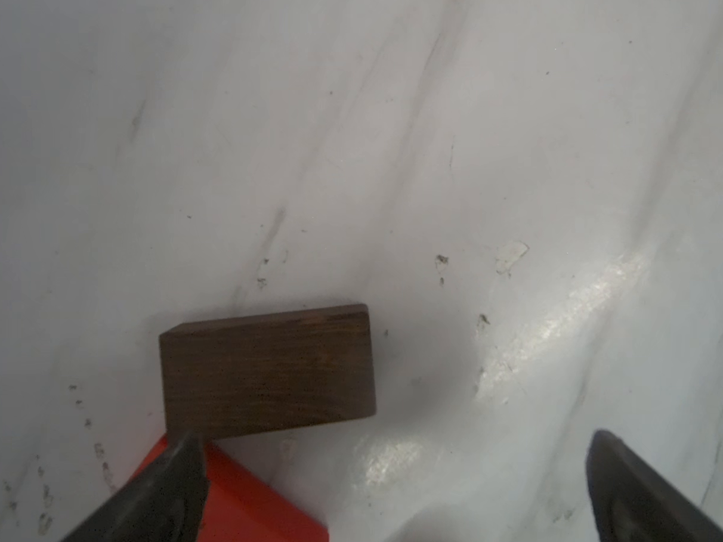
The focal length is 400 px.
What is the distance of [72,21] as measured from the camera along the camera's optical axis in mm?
127

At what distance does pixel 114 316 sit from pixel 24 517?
6.2cm

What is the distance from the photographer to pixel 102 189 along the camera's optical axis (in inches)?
5.19

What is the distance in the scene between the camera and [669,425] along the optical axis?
0.141m

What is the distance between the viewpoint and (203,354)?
0.123 m

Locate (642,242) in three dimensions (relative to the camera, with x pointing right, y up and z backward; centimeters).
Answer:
(10.1, 1.0, -13.5)

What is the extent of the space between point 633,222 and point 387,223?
3.48 inches

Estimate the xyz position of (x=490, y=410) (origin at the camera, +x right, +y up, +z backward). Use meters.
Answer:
(0.045, -0.044, -0.140)

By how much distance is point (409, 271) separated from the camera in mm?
135

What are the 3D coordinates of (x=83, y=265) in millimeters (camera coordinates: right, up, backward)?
(-86, 3, -134)

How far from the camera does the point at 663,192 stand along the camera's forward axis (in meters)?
0.134

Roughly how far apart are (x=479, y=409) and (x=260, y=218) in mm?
95

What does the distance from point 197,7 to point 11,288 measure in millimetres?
100

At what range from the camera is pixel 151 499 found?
0.084 meters

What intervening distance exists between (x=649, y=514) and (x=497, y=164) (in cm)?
9.6

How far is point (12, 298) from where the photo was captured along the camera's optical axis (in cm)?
13.5

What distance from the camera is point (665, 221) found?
135 mm

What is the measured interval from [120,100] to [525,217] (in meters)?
0.137
